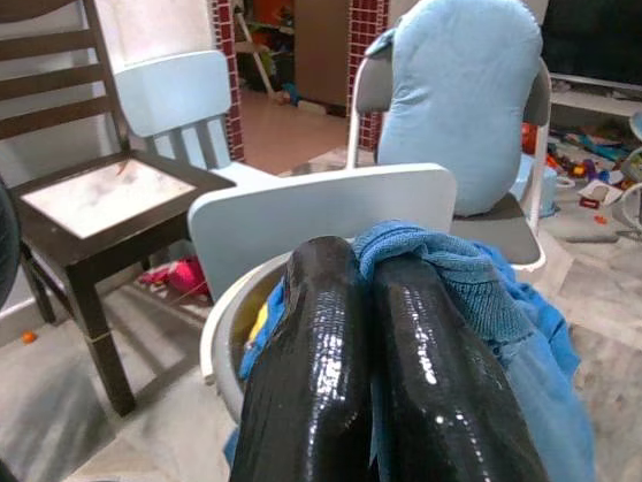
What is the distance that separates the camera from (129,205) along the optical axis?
1004 millimetres

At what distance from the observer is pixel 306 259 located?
87 millimetres

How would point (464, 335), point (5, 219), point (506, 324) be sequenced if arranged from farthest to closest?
1. point (5, 219)
2. point (506, 324)
3. point (464, 335)

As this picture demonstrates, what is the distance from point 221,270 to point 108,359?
0.509m

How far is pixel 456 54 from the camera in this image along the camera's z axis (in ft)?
3.184

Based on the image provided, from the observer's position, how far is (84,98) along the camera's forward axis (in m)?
1.190

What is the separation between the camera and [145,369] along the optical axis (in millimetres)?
1187

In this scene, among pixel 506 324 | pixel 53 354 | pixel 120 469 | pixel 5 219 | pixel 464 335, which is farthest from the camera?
pixel 53 354

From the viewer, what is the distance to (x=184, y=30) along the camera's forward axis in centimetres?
137.2

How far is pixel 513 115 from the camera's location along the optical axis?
3.181ft

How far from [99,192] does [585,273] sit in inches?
58.11

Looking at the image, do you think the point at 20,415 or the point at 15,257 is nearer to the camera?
the point at 15,257

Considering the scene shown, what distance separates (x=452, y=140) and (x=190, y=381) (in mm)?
847

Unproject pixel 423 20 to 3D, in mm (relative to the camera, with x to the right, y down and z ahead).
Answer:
(223, -478, 983)

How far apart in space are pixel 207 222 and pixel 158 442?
2.174 ft

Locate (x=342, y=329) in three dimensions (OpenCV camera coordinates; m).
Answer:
(0.003, 0.013, 0.067)

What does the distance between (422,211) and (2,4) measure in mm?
1016

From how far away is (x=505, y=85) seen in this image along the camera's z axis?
95.9cm

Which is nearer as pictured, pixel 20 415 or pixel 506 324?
pixel 506 324

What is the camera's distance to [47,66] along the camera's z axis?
1.118 m

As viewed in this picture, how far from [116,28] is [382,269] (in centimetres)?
139.8

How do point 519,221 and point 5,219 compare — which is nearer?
point 5,219

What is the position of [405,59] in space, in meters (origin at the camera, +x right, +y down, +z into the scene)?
(0.185, -0.397, 0.995)
